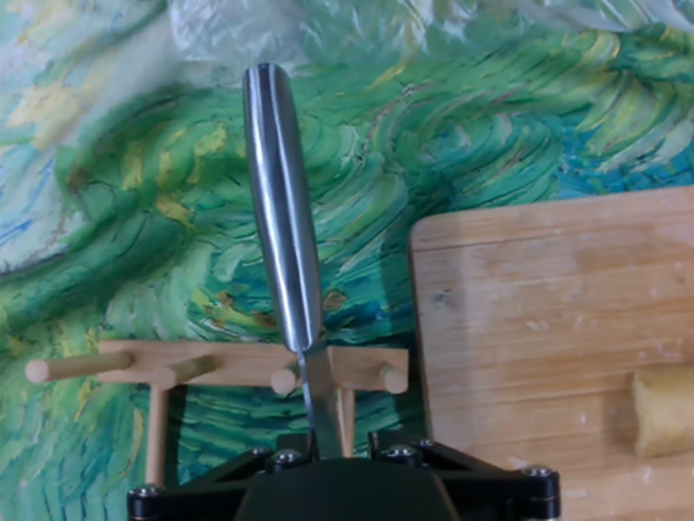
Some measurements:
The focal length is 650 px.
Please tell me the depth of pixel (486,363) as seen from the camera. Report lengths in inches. Pixel (486,363) sits about 12.8 inches away.
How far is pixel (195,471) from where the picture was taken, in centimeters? About 33.7 centimeters.
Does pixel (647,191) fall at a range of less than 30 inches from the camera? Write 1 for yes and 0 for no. 1
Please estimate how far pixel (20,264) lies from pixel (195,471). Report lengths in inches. Approximately 5.5 inches.
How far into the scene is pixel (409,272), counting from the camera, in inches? That's 13.3 inches.
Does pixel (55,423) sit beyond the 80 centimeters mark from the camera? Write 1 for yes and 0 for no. 0
